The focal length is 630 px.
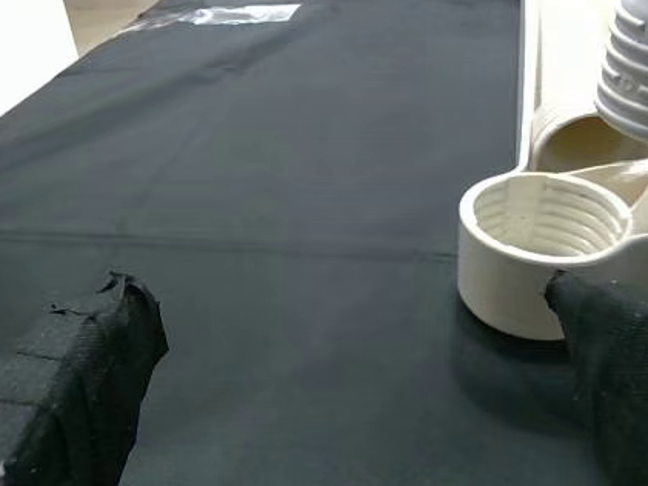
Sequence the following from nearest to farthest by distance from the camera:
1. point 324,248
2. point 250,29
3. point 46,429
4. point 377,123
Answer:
point 46,429
point 324,248
point 377,123
point 250,29

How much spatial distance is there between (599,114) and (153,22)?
52.4cm

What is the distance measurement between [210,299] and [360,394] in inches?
3.28

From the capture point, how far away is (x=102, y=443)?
7.9 centimetres

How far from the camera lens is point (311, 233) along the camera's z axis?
301 mm

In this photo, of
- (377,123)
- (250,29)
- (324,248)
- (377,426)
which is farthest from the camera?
(250,29)

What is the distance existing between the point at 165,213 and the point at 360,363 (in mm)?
148

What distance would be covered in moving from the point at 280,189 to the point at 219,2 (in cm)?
43.0

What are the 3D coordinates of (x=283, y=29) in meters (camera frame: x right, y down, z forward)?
(-0.037, -0.195, 0.573)

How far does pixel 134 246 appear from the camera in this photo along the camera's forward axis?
30.2 centimetres

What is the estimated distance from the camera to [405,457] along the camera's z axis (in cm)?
19.5

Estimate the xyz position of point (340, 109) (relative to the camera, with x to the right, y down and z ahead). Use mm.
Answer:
(11, -88, 416)

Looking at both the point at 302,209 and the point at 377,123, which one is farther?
the point at 377,123

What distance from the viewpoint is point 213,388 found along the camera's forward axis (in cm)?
22.4

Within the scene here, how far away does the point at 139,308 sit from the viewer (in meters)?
0.093

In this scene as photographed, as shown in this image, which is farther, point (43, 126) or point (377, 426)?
point (43, 126)

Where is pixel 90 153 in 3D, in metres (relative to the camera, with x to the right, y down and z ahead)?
(-0.146, -0.056, 0.390)

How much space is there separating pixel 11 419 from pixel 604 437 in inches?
2.99

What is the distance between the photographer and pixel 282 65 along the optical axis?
494 millimetres

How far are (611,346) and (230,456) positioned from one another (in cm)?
14.4

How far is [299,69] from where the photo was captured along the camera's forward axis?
1.591 feet

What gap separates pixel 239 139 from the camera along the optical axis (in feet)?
1.287
